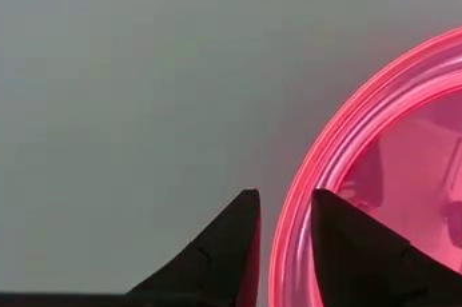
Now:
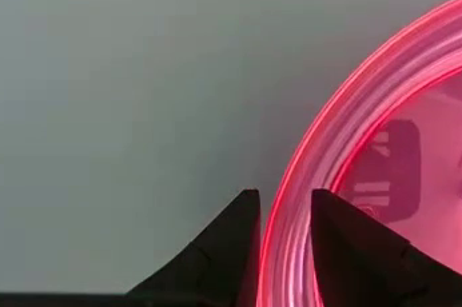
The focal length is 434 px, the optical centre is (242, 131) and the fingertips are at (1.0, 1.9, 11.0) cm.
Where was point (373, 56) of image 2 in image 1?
[373, 77]
